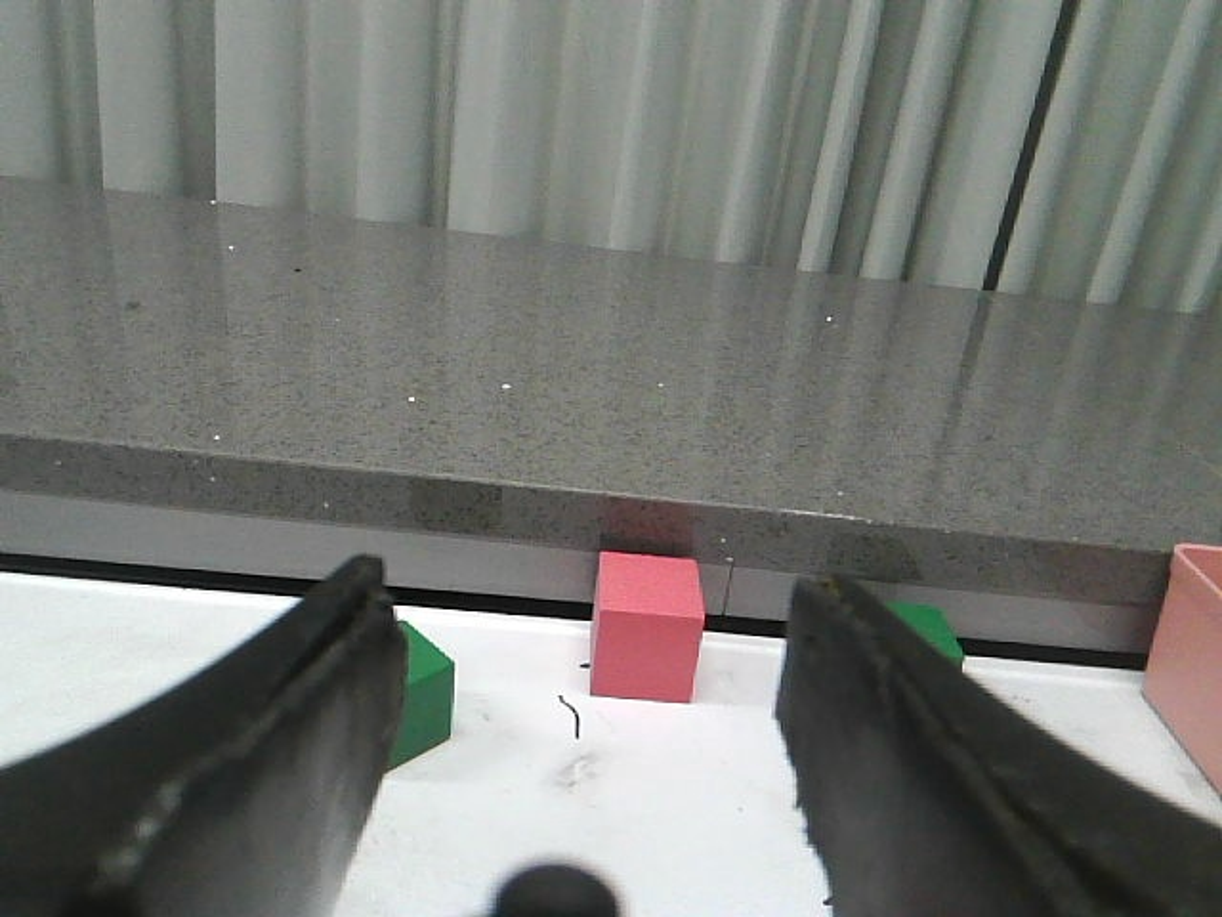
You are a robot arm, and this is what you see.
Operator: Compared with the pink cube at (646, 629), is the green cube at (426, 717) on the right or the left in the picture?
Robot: Left.
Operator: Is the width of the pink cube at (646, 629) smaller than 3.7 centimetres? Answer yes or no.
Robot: No.
